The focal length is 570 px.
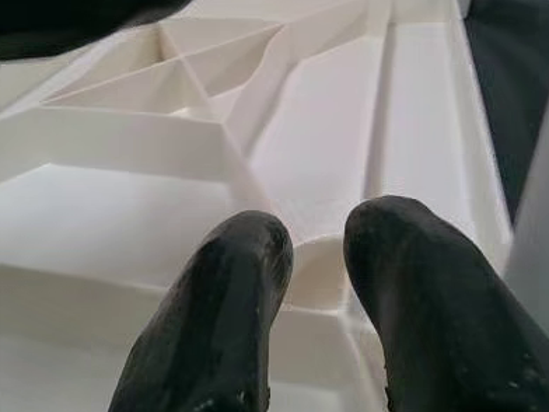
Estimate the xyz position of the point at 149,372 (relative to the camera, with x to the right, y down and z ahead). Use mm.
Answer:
(-14, 18, 64)

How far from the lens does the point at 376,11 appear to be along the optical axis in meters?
0.404

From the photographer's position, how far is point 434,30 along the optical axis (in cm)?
40.6

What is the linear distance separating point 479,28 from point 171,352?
423 mm

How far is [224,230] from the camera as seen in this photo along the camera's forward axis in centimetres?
9.0

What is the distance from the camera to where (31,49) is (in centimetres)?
6.7

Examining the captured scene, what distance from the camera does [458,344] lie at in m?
0.064

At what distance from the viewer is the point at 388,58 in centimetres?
35.2

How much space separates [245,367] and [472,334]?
1.00 inches

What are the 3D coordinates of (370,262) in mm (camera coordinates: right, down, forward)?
(15, 9, 89)

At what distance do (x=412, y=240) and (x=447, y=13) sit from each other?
0.375m

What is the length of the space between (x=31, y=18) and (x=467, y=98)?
0.781 feet

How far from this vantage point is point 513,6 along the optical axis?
1.423 ft

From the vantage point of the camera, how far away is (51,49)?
68 mm

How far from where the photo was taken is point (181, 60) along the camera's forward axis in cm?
25.6

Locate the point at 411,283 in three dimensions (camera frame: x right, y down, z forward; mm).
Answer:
(18, 10, 74)
